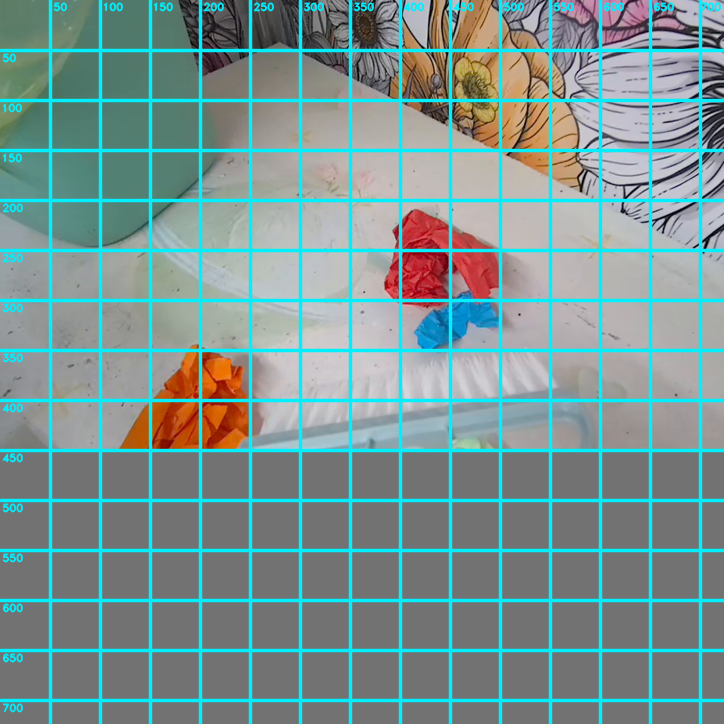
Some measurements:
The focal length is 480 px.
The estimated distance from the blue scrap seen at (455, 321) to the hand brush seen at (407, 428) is 9.5 inches.
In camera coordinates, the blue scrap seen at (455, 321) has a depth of 13.7 inches.
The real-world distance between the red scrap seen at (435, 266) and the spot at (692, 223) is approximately 9.2 inches.
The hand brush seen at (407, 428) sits 4.6 inches from the camera.
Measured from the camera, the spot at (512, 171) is 18.7 inches away.
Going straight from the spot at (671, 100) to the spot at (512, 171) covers 5.8 inches.
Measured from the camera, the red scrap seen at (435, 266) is 14.2 inches away.
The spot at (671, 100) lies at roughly 14.4 inches from the camera.
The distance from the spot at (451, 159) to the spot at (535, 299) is 7.3 inches.
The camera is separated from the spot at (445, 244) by 12.9 inches.
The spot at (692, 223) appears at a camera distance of 15.4 inches.
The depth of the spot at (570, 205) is 17.1 inches.
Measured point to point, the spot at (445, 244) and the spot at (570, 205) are 6.9 inches apart.
